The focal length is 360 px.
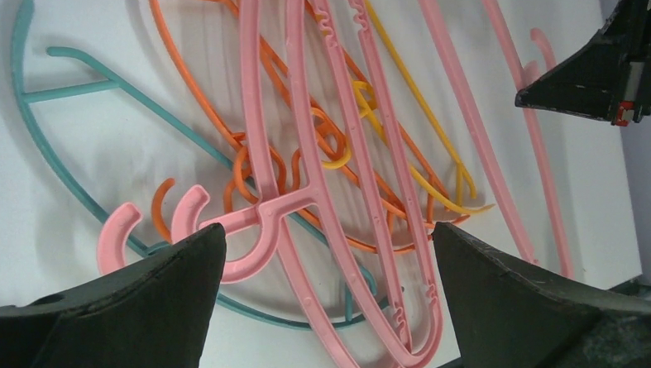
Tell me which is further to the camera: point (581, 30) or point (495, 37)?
point (581, 30)

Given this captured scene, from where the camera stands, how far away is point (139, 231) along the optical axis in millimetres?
269

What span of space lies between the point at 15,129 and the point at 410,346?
38.2cm

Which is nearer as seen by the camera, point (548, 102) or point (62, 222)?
point (62, 222)

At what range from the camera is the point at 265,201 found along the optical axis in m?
0.28

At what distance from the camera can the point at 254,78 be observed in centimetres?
28.6

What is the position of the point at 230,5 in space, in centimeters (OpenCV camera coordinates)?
(-8.4, -15.9, 31.8)

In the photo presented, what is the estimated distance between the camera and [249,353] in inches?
11.74

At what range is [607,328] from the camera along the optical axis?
54mm

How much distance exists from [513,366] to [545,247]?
0.51 m

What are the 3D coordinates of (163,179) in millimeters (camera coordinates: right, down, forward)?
(-128, -3, 283)

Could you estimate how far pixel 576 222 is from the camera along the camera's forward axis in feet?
1.80

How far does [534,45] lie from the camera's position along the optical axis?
0.54 metres

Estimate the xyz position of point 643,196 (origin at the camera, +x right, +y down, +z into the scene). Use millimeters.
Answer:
(607, 23, 656)

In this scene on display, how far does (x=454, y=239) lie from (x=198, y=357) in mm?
97

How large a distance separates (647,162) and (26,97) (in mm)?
904

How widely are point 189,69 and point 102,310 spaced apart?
270 millimetres

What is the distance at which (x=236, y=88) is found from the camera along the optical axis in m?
0.32

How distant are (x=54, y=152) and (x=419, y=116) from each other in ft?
1.14

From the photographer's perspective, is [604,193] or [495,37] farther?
[604,193]

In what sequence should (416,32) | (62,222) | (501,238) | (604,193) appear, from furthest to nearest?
(604,193) → (501,238) → (416,32) → (62,222)

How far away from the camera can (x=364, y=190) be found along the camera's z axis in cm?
33.5

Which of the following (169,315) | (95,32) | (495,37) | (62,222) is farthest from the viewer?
(495,37)
